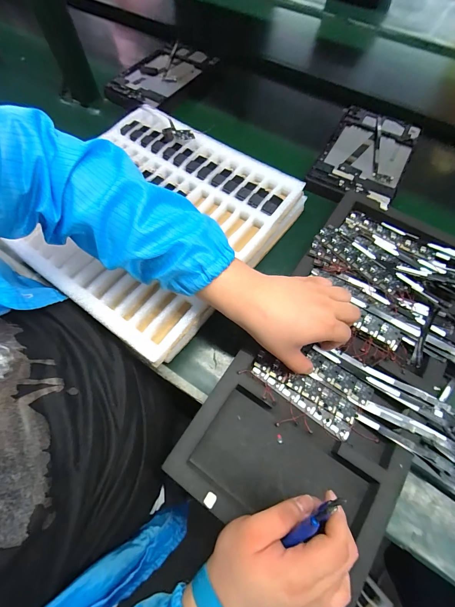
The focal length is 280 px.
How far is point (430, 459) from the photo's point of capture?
0.288m

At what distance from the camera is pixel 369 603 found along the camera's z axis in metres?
0.680

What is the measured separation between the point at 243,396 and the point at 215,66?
30.29 inches

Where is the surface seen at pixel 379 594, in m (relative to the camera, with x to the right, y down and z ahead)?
(0.376, 0.718, 0.690)

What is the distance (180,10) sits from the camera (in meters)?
0.904

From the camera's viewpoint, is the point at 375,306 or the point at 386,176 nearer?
the point at 375,306

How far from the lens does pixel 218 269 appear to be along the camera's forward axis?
27.8 centimetres

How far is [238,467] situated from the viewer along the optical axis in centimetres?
32.1

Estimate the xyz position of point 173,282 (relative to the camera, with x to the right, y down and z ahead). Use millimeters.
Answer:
(-55, -22, 289)

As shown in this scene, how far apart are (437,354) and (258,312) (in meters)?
0.241

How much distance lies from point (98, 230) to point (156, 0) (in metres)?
1.179

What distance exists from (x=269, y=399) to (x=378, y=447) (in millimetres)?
136

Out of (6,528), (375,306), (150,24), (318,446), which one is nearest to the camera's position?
(6,528)

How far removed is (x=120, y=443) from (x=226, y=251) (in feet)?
0.772

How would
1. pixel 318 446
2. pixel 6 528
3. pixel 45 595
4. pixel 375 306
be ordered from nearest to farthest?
pixel 6 528
pixel 45 595
pixel 318 446
pixel 375 306

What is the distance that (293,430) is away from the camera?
0.330m

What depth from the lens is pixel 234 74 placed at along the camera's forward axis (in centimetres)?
67.9

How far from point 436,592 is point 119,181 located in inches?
45.15

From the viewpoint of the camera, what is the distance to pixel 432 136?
25.60 inches

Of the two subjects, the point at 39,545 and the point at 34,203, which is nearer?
the point at 39,545

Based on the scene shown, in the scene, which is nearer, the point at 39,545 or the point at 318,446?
the point at 39,545

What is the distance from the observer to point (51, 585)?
0.692 feet

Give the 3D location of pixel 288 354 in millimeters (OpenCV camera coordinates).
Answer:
(68, 56, 311)
